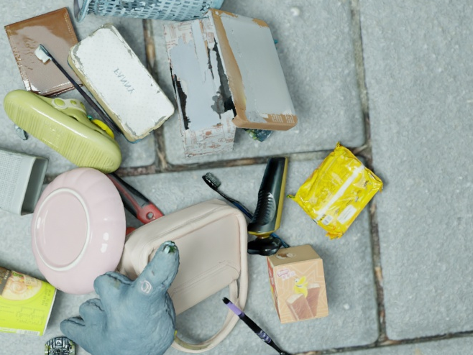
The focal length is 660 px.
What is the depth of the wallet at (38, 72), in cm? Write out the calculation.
Edge pixels: (34, 16), (60, 94)
True span ≈ 12.6 cm
Span in the image = sqrt((60 - 34)^2 + (94 - 16)^2) = 82 px
Depth = focal length * true span / span in the image = 660 * 12.6 / 82 = 101.4 cm
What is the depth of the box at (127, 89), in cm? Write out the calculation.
Edge pixels: (87, 36), (156, 129)
True span ≈ 17.6 cm
Span in the image = sqrt((156 - 87)^2 + (129 - 36)^2) = 116 px
Depth = focal length * true span / span in the image = 660 * 17.6 / 116 = 100.1 cm
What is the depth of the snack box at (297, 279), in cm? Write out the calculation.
Edge pixels: (292, 246), (303, 320)
True span ≈ 11.8 cm
Span in the image = sqrt((303 - 292)^2 + (320 - 246)^2) = 75 px
Depth = focal length * true span / span in the image = 660 * 11.8 / 75 = 103.8 cm
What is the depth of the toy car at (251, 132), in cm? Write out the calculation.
Edge pixels: (224, 103), (266, 138)
True span ≈ 8.9 cm
Span in the image = sqrt((266 - 224)^2 + (138 - 103)^2) = 55 px
Depth = focal length * true span / span in the image = 660 * 8.9 / 55 = 106.8 cm
